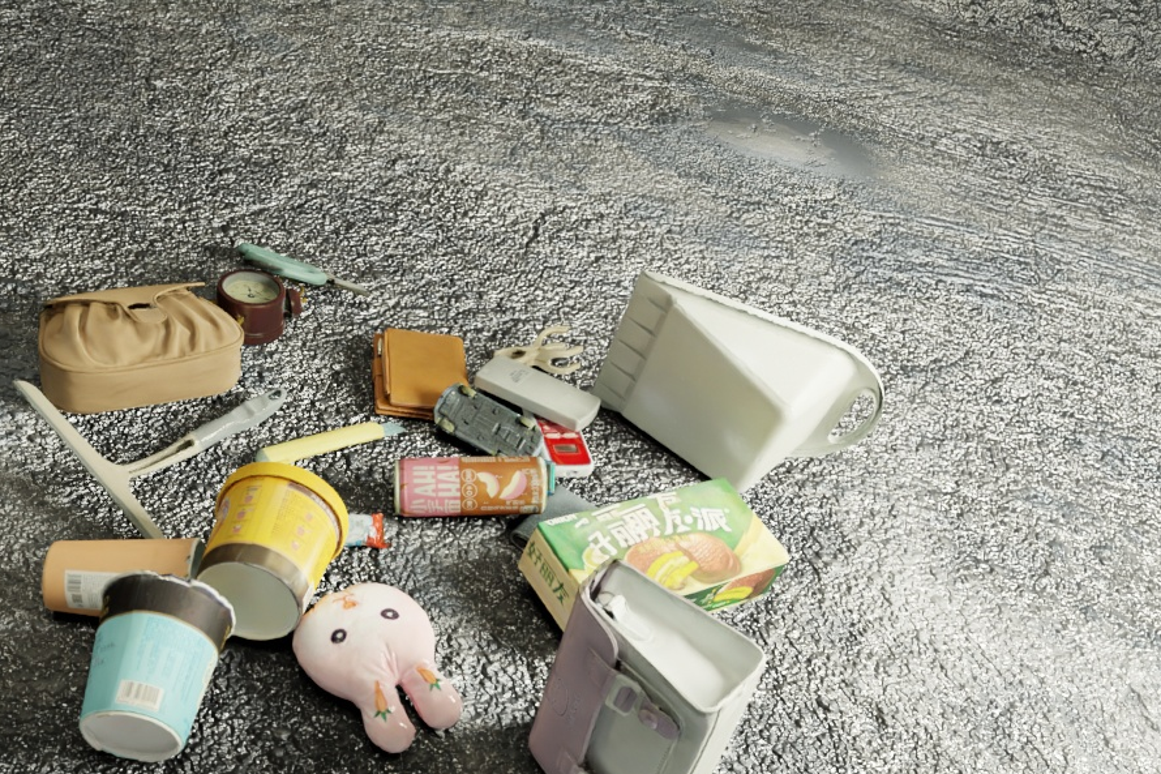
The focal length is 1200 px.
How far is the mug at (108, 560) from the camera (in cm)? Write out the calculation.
Edge pixels: (41, 577), (191, 573)
Real span across the view ≈ 12.7 cm
Span in pixels = √((191 - 41)² + (577 - 573)²) = 150 px
Distance from the camera = focal length × real span / span in pixels = 1200 × 12.7 / 150 = 101.6 cm
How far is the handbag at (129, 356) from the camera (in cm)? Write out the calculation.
Edge pixels: (38, 360), (243, 332)
Real span across the view ≈ 21.2 cm
Span in pixels = √((243 - 38)² + (360 - 332)²) = 207 px
Distance from the camera = focal length × real span / span in pixels = 1200 × 21.2 / 207 = 122.9 cm
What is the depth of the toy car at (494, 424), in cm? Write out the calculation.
Edge pixels: (437, 399), (541, 452)
Real span across the view ≈ 12.2 cm
Span in pixels = √((541 - 437)² + (452 - 399)²) = 117 px
Distance from the camera = focal length × real span / span in pixels = 1200 × 12.2 / 117 = 125.1 cm
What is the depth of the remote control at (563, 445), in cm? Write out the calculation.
Edge pixels: (534, 453), (590, 453)
Real span across the view ≈ 6.0 cm
Span in pixels = 590 - 534 = 56 px
Distance from the camera = focal length × real span / span in pixels = 1200 × 6.0 / 56 = 128.6 cm
